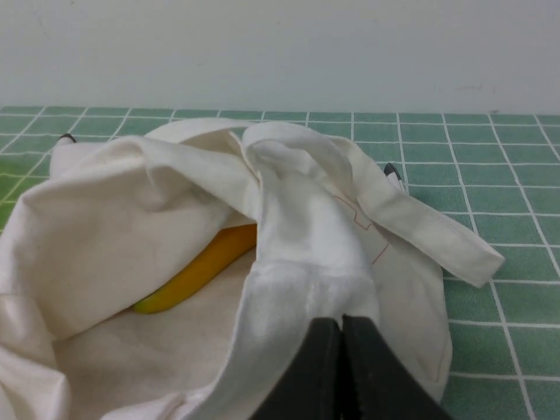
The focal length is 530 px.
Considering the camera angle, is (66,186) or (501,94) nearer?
(66,186)

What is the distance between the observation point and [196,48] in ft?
1.88

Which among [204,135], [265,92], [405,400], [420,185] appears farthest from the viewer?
[265,92]

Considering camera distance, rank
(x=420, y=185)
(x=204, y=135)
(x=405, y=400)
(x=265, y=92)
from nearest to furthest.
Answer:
(x=405, y=400) < (x=204, y=135) < (x=420, y=185) < (x=265, y=92)

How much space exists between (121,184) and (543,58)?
458 mm

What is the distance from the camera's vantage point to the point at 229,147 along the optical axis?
0.960 feet

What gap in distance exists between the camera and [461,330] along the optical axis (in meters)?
0.34

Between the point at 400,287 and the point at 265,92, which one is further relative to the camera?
the point at 265,92

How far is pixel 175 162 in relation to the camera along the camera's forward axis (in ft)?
0.88

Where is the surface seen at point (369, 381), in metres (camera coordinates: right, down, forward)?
(0.015, 0.028, 0.085)

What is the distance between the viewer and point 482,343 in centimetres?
32.7

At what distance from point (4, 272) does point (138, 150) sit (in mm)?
92

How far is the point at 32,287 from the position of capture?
11.70 inches

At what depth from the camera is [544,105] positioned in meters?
0.57

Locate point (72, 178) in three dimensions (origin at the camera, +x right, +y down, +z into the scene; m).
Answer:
(-0.108, -0.016, 0.289)

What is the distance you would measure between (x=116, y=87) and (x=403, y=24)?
322mm

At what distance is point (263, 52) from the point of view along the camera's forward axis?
22.29 inches

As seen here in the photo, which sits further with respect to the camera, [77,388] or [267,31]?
[267,31]

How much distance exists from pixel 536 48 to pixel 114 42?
440 mm

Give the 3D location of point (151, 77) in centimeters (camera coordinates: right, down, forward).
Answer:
(-14.0, -14.6, 60.2)

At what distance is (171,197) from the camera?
30.5 cm

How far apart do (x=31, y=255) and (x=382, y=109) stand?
41.8cm

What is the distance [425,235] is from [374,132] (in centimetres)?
23.9
